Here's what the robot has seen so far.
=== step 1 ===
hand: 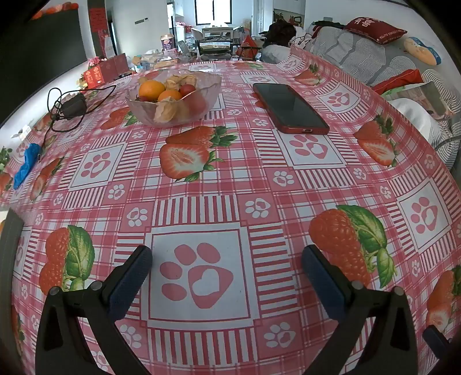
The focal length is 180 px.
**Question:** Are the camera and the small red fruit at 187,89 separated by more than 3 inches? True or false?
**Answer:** True.

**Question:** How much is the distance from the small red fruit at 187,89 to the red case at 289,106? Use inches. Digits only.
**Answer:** 5.7

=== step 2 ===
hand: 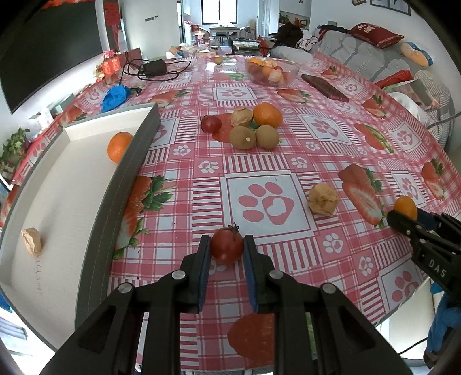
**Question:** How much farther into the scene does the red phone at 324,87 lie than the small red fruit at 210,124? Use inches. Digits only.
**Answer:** 5.7

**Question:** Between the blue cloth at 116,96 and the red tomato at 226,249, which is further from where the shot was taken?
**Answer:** blue cloth

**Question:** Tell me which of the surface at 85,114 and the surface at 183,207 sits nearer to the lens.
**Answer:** surface at 183,207

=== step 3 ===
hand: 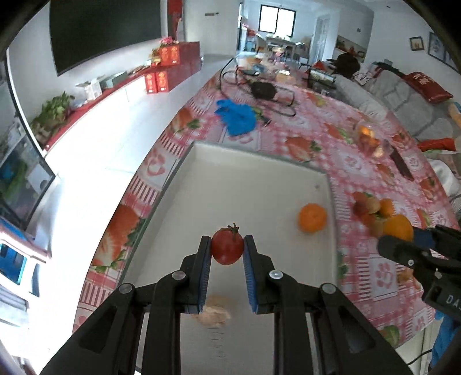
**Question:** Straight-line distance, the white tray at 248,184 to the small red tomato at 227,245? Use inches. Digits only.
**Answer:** 5.9

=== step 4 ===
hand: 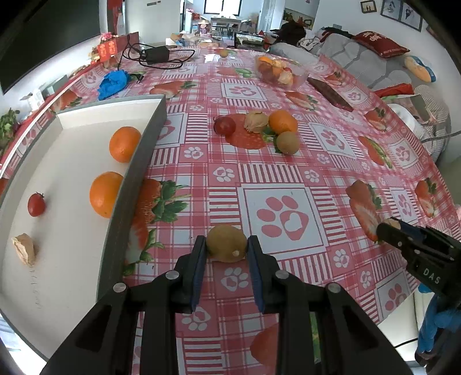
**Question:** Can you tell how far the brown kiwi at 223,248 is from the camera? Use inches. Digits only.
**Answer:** 4.2

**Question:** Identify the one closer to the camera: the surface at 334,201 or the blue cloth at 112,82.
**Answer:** surface at 334,201

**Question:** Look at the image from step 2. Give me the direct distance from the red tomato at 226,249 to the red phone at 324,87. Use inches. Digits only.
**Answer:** 18.2

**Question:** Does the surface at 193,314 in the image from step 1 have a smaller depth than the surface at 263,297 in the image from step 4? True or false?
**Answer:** False.

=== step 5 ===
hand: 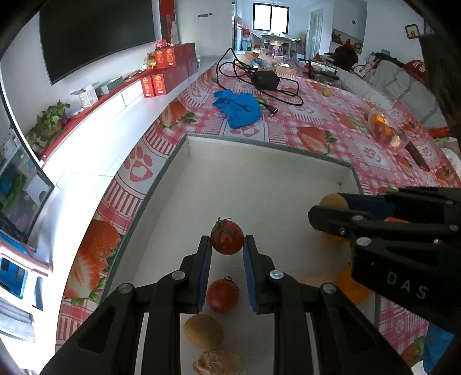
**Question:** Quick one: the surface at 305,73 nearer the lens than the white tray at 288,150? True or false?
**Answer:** False.

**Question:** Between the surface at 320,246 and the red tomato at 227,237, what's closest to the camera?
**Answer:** red tomato at 227,237

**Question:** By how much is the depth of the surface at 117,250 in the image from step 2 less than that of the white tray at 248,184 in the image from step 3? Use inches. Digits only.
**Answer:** 5.0

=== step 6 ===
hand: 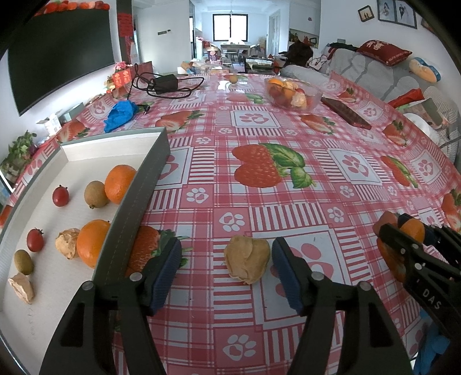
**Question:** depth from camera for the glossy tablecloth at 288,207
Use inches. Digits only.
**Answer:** 5.8

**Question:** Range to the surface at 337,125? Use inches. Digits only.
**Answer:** 10.8

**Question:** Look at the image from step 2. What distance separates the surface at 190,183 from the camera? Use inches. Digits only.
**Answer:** 6.4

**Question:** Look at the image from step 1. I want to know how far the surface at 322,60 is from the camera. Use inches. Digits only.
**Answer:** 10.1

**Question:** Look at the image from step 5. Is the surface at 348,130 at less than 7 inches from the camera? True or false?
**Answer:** False.

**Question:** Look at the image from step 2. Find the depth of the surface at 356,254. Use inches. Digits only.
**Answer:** 4.5

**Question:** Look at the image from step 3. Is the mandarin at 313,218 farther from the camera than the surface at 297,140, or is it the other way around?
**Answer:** surface at 297,140

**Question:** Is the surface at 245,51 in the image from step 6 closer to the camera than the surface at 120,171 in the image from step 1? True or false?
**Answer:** False.

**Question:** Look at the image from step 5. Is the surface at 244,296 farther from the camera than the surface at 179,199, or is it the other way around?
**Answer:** surface at 179,199

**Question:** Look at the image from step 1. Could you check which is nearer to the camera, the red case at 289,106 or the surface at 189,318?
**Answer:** surface at 189,318

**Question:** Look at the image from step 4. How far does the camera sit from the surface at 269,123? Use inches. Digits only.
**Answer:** 7.6

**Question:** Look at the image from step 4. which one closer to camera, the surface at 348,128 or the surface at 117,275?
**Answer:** surface at 117,275

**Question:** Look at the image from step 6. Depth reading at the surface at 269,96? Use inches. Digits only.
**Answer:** 12.1

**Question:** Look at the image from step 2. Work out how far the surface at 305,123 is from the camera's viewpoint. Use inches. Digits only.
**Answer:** 8.9

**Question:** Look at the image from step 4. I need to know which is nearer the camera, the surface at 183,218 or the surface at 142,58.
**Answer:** surface at 183,218

